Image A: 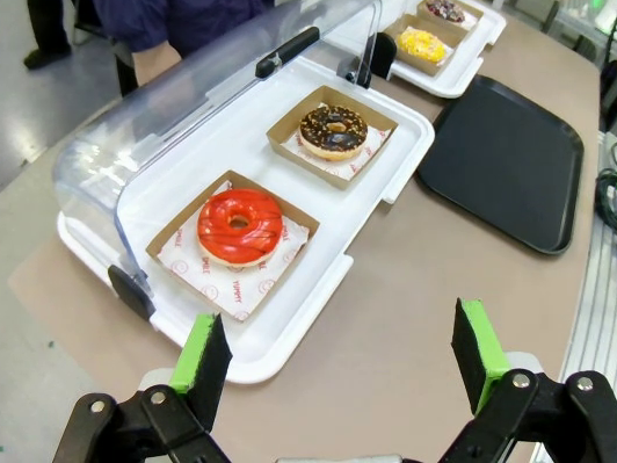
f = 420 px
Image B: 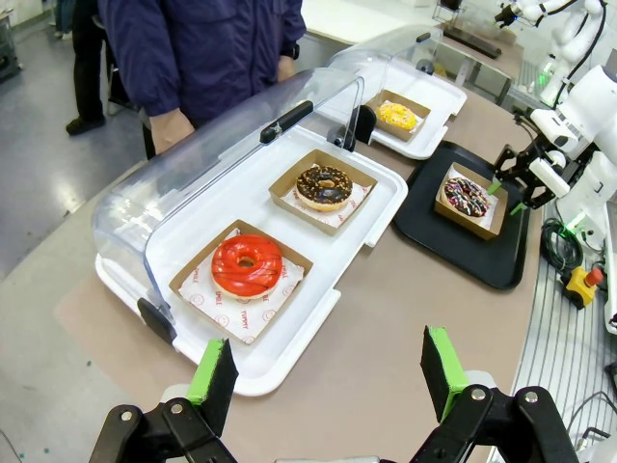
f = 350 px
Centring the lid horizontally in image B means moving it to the right.
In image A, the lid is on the left.
